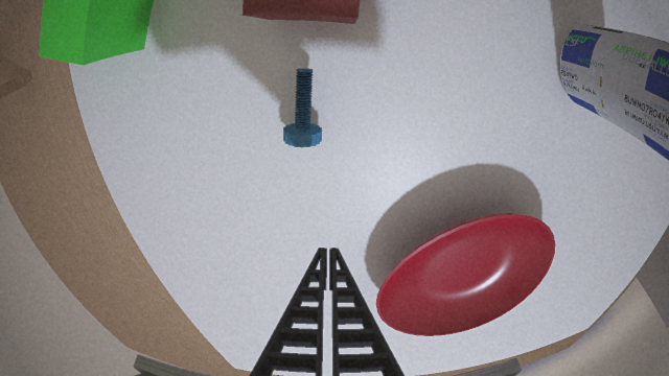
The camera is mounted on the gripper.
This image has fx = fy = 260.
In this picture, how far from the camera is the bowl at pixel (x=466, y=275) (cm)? It's about 24.1 centimetres away.
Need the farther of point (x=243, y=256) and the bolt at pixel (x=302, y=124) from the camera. My answer is point (x=243, y=256).
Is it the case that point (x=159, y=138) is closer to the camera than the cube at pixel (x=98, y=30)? no
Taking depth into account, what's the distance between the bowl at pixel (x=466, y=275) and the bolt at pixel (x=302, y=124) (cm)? About 22.1 centimetres.
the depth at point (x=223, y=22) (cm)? Approximately 13.1 centimetres.
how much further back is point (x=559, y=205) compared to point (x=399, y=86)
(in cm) Around 4.3 centimetres, I think.
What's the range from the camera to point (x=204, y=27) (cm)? About 13.2 centimetres.
